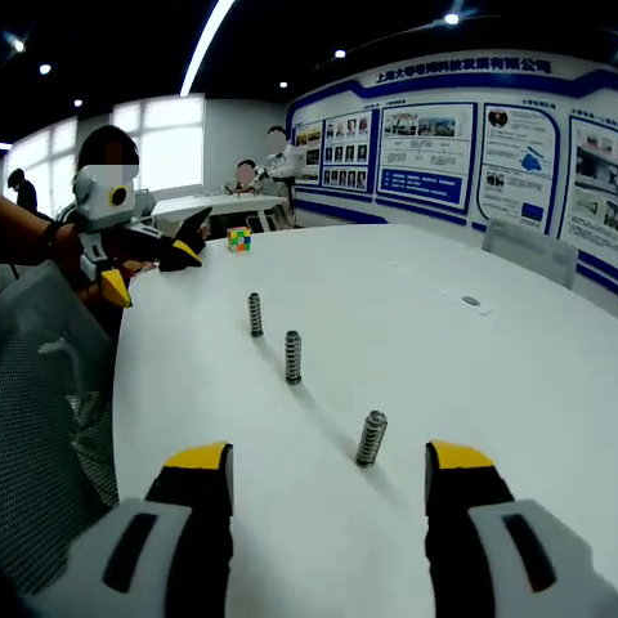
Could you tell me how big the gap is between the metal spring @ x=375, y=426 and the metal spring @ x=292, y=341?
0.105 m.

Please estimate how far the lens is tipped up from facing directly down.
62 degrees.

